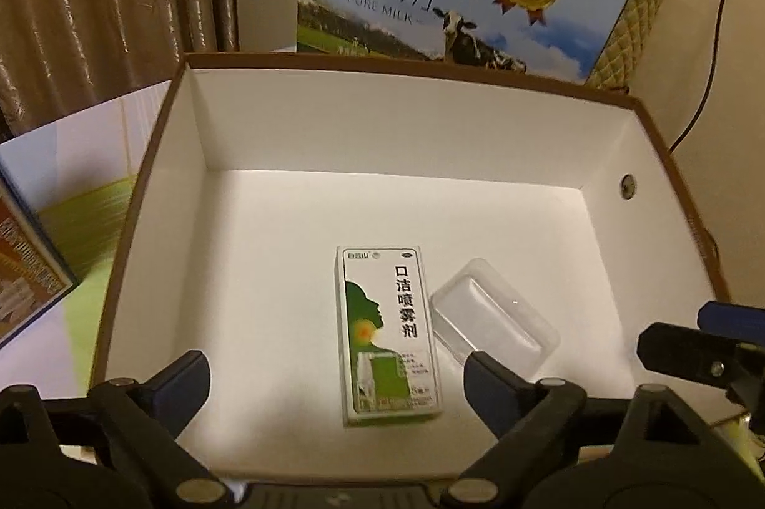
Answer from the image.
> I want the one farther from the camera, the green-and-white spray carton or the blue milk case.
The blue milk case.
> The green-and-white spray carton — how wide is it in reality (centimetres)? A rough figure will do. Spell it out.
Six centimetres.
> Please compute the straight-line distance between the big open box at (148, 199) and the green-and-white spray carton at (387, 332). Use centimetres. A rough figure will do. Spell it out.
Sixteen centimetres.
> Which of the big open box and the tabletop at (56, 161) is at the greater distance from the camera?
The tabletop.
